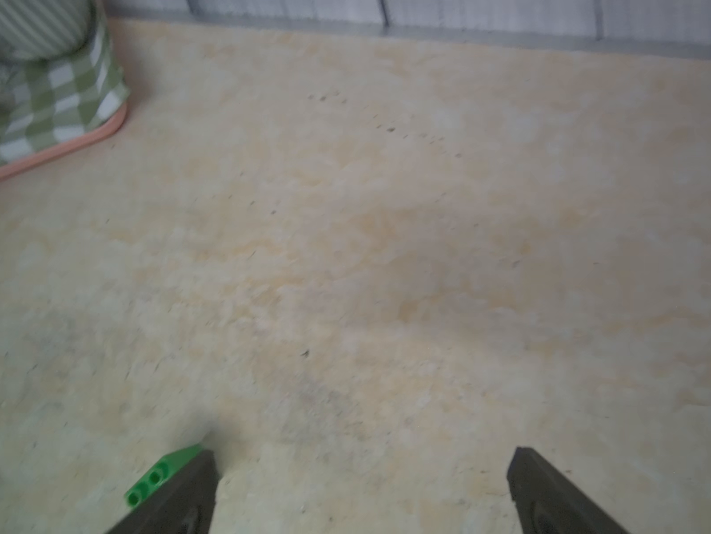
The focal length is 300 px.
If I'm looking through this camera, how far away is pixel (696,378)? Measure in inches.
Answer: 8.3
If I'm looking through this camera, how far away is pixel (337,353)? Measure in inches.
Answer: 9.5
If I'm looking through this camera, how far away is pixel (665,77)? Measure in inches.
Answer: 11.6
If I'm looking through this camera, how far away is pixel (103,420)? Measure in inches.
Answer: 9.6
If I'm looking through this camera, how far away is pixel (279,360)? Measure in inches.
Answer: 9.6
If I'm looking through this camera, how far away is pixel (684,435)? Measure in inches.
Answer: 7.9
